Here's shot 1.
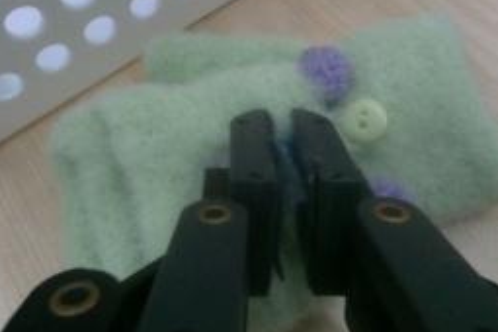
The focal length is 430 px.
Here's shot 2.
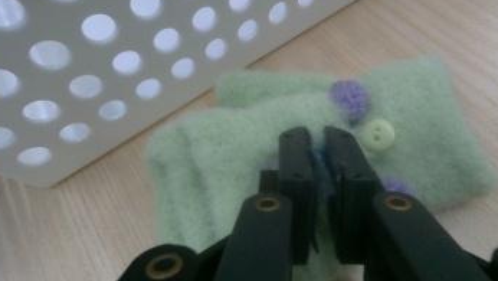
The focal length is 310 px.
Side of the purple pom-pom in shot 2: right.
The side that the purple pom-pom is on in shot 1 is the right.
